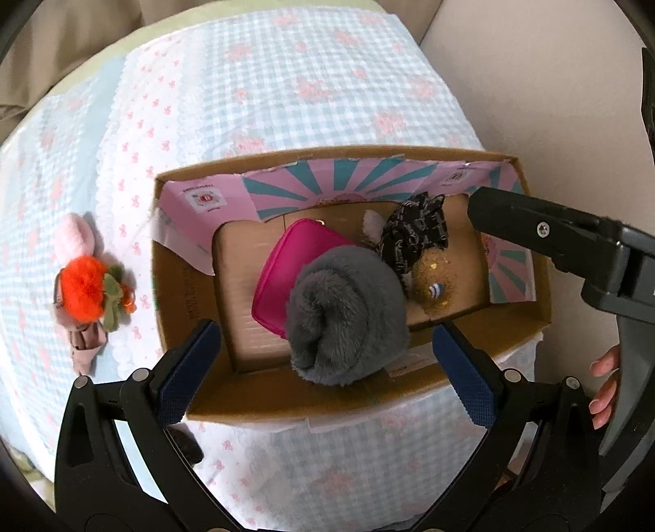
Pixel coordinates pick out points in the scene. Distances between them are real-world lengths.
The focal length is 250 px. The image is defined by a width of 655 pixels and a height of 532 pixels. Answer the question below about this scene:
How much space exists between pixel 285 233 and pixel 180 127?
21.2 cm

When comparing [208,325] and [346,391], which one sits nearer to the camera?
[208,325]

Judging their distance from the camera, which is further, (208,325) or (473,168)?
(473,168)

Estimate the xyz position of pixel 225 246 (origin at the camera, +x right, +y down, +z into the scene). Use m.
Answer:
(-0.096, -0.008, 0.228)

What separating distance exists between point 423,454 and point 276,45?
595 millimetres

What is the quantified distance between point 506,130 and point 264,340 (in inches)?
21.56

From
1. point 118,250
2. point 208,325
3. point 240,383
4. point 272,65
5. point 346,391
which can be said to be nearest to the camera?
point 208,325

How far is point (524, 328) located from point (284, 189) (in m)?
0.240

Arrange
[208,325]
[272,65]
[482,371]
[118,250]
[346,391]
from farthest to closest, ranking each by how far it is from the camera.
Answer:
[272,65]
[118,250]
[346,391]
[208,325]
[482,371]

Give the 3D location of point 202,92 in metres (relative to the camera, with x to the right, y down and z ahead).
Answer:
(-0.169, -0.221, 0.261)

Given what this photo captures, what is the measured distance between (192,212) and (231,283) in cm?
7.5

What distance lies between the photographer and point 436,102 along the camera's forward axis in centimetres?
28.8

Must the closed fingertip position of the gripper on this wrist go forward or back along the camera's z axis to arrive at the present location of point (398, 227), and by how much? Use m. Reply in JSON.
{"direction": "forward", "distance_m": 0.079}

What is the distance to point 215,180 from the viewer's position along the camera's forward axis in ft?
0.529

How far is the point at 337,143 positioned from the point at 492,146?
1.271ft

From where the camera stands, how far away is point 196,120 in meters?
0.256

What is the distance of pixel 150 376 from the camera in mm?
68

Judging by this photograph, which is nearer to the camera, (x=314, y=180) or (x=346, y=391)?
(x=346, y=391)

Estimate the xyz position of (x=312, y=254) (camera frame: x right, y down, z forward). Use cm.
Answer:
(-1.2, -0.1, 20.6)

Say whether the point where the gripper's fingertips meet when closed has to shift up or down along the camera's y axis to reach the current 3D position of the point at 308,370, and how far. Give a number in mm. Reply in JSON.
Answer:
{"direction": "down", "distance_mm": 38}

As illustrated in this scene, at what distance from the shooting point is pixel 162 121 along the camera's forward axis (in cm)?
25.2

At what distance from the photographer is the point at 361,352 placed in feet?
0.437

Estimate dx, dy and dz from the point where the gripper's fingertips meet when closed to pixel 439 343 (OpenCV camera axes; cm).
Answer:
(5.2, 0.6, -2.8)

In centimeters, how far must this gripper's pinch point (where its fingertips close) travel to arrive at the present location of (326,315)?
0.3

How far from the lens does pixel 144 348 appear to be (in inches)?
8.32

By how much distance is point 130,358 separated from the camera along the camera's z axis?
0.207 meters

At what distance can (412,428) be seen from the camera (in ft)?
0.725
